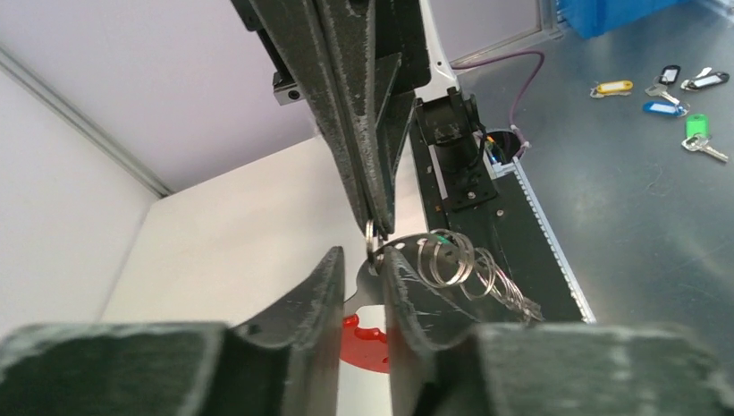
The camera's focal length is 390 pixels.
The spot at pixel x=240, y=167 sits 0.94 m from the camera.
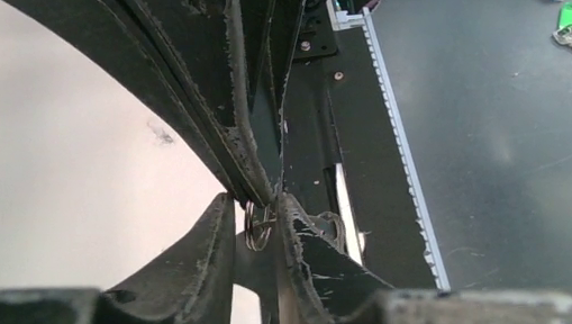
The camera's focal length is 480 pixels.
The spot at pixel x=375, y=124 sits 0.50 m from the camera.
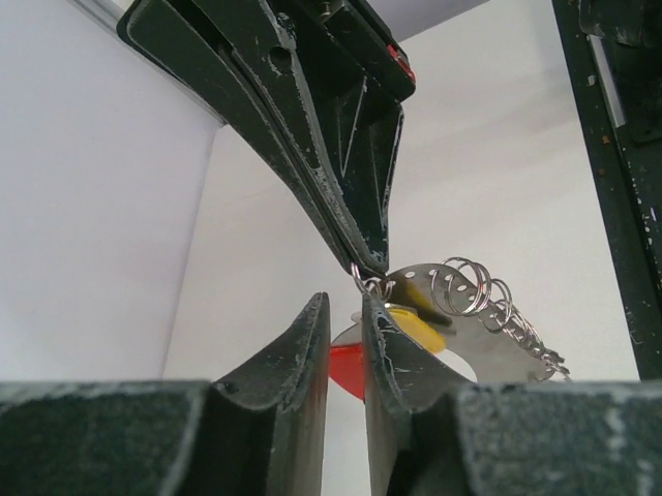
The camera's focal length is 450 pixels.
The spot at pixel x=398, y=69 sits 0.19 m from the camera.
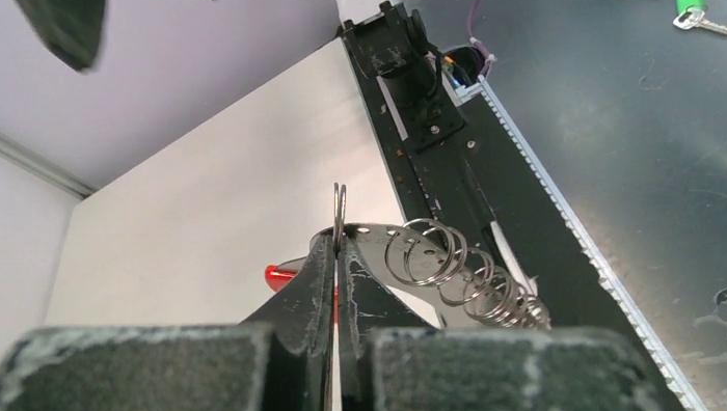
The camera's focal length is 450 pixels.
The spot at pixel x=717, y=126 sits 0.42 m from the camera.
